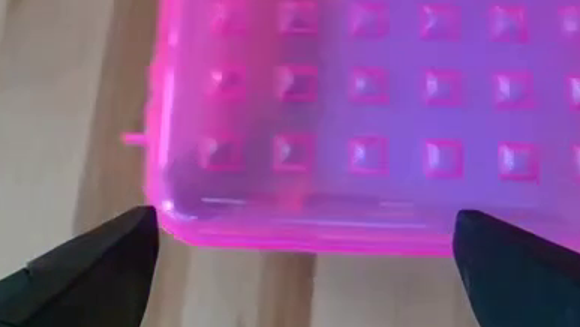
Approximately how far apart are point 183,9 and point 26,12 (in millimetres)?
96

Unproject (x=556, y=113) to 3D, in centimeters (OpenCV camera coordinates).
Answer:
(6.7, -1.3, 12.3)

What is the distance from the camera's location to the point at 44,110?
178 mm

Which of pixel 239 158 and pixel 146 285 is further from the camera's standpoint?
pixel 239 158

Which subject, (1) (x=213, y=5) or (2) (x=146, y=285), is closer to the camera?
(2) (x=146, y=285)

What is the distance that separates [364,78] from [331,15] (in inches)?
0.76

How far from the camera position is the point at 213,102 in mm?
122

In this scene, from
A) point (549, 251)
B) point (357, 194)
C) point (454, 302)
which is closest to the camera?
point (549, 251)

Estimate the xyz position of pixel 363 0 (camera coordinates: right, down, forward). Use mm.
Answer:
(19, -43, 128)

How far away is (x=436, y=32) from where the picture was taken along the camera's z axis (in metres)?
0.127

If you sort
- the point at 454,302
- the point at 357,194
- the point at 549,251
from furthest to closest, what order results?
the point at 454,302
the point at 357,194
the point at 549,251

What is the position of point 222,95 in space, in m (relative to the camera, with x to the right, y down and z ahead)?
(-0.017, -0.017, 0.122)

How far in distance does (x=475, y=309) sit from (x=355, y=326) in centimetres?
7.0

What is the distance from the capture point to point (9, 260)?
0.169 meters

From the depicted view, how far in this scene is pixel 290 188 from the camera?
11.8cm

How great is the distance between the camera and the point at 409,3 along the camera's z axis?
0.128 meters

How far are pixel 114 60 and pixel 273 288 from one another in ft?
0.337

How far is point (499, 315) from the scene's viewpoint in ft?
0.305

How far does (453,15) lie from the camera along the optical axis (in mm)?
128

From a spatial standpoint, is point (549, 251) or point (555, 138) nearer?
point (549, 251)

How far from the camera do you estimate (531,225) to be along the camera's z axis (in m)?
0.118

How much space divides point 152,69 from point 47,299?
0.425ft

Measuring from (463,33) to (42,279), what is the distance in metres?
0.112
